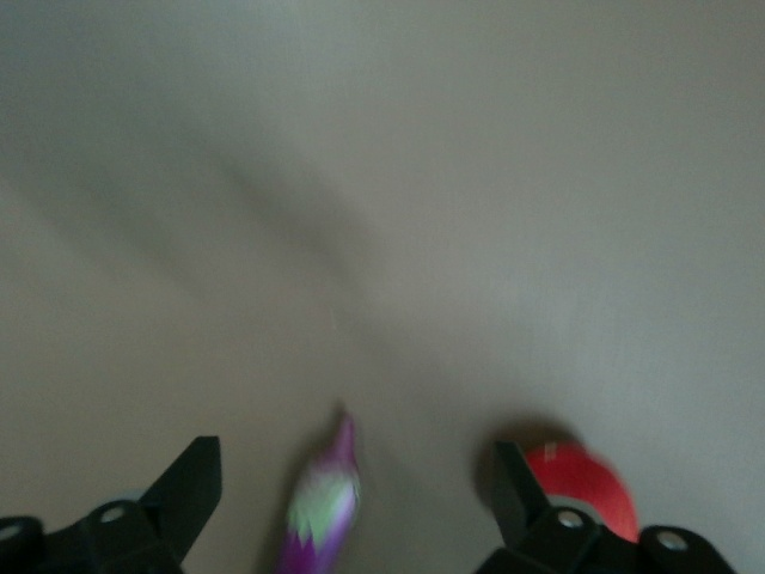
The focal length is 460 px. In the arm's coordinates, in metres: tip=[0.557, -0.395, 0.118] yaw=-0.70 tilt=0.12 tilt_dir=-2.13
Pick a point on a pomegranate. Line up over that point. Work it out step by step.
Pomegranate: at (592, 490)
Going straight down, the gripper lands at: (365, 352)
Offset right in the image ≈ 0.119 m
Offset up in the image ≈ -0.061 m
Image right, in the arm's axes = (cos(yaw), sin(yaw)) = (cos(-0.70), sin(-0.70)) = (0.765, -0.644)
Image up, in the arm's axes = (-sin(yaw), cos(yaw)) = (0.644, 0.765)
Move = offset right × image right + offset up × image up = 0.119 × (0.765, -0.644) + (-0.061) × (0.644, 0.765) = (0.052, -0.123) m
Target = tip + move = (0.557, -0.395) + (0.052, -0.123) = (0.609, -0.518) m
Length of the move = √(0.052² + (-0.123)²) = 0.134 m
Lined up to begin with (within 0.02 m)? 0.134 ≥ 0.02, so no
